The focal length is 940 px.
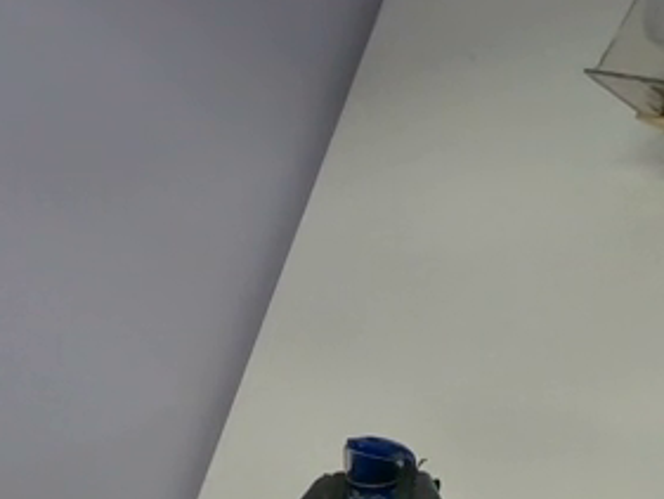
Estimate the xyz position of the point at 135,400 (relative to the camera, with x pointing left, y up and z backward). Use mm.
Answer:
(163, -128, -786)

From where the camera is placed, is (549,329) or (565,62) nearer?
(549,329)

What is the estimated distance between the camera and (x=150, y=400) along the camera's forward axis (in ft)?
2.597

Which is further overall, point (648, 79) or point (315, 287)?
point (315, 287)

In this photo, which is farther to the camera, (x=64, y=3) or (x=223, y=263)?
(x=223, y=263)

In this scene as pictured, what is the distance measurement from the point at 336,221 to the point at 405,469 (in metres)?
0.632

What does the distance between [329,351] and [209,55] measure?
289mm

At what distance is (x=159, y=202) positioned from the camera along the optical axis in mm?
801

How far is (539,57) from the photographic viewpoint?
0.623 m

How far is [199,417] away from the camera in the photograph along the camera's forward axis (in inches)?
31.93

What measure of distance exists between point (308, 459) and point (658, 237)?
30.7cm

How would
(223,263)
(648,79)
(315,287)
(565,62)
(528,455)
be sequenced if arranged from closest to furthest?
1. (648,79)
2. (528,455)
3. (565,62)
4. (315,287)
5. (223,263)

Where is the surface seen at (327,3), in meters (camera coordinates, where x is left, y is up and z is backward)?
(0.002, 0.218, -0.879)

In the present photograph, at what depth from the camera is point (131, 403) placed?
784 mm

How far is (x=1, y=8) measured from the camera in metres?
0.748

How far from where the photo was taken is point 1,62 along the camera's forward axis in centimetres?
74.7

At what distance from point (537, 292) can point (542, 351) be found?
1.57 inches

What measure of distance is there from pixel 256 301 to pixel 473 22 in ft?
0.988

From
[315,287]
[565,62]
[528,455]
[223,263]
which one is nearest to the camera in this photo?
[528,455]

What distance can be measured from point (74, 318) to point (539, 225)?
399 millimetres

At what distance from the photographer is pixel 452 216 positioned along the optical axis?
2.069 ft

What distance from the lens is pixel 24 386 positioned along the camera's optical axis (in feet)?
2.445

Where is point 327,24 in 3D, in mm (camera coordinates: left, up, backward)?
(2, 200, -878)
